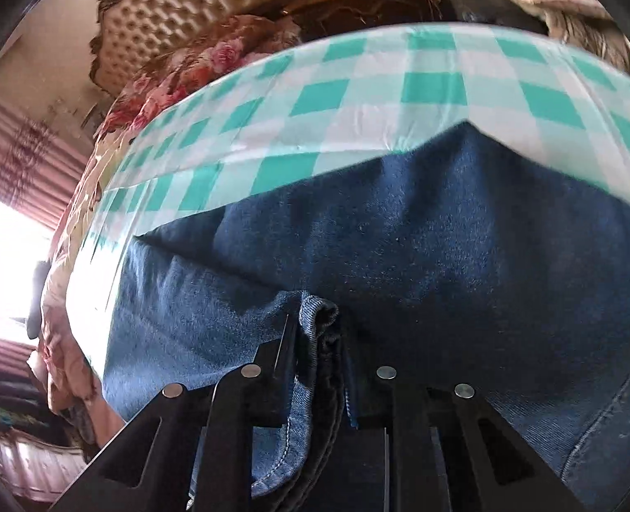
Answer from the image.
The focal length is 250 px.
How much farther from the viewer is pixel (405, 251) than pixel (374, 415)? 5.6 centimeters
Tell me how far into the scene pixel (348, 180) sits, measured from the camera. 14.3 centimeters
Find the distance between pixel (455, 208) and pixel (503, 139). 8.3 centimeters
Depth reading at pixel (255, 207)? 17.1 centimeters
I want to know how far pixel (455, 208) is from the camera. 10.8 centimeters
Checking: how far is pixel (503, 139) from my camera right now? 12.4 centimeters
